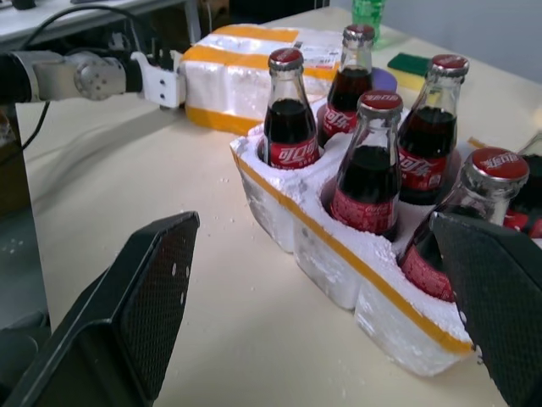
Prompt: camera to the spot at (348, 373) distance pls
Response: 26.8 cm

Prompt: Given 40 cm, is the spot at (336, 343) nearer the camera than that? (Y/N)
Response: Y

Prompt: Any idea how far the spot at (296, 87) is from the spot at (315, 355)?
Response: 22.3 cm

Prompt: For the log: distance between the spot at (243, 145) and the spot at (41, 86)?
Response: 28.7 cm

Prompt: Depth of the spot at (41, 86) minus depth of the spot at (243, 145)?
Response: 9.1 cm

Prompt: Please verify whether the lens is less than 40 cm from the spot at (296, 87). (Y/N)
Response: Y

